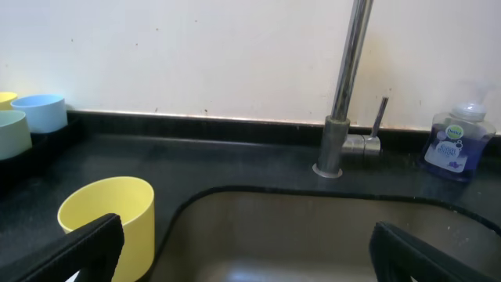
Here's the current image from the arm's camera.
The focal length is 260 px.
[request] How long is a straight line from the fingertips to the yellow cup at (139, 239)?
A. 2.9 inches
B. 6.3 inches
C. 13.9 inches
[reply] B
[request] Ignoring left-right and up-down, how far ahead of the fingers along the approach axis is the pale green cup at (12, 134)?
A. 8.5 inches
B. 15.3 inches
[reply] A
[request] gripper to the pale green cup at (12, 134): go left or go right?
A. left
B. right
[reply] A
